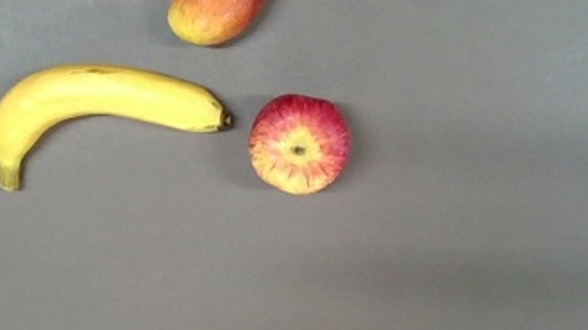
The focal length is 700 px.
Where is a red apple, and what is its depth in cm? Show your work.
Position in the image: (301, 136)
Edges: (249, 144), (349, 144)
Size in the image = 349 - 249 = 100 px
True size ~ 7.2 cm
Distance from the camera = focal length * true size / size in the image = 700 * 7.2 / 100 = 50.4 cm
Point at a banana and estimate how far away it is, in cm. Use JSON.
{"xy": [58, 93], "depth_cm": 51.5}
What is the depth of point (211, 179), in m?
0.56
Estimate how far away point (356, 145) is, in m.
0.56
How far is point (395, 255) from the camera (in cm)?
57.9
